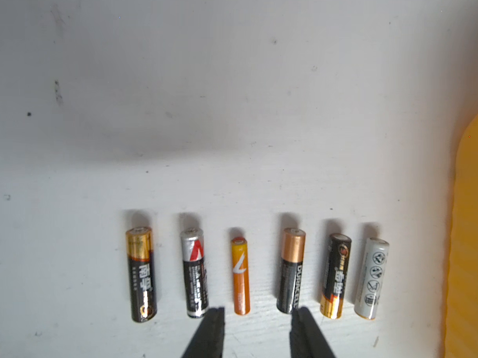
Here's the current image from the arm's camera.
Is the orange battery at [240, 276] right of the gripper or left of it?
Left.

please estimate depth for the orange battery at [240, 276]
Report lengths in mm.
About 160 mm.

